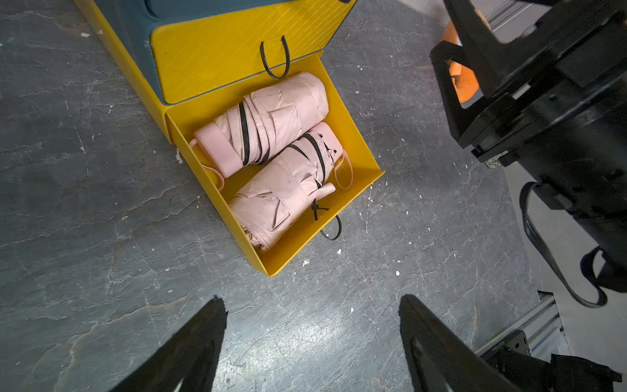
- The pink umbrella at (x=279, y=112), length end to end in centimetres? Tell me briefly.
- 15.7 centimeters end to end.
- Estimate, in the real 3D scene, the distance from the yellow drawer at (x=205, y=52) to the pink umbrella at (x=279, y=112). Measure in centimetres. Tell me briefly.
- Around 11.0 centimeters, point to point.
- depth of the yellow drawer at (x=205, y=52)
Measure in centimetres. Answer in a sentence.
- That's 14.4 centimeters.
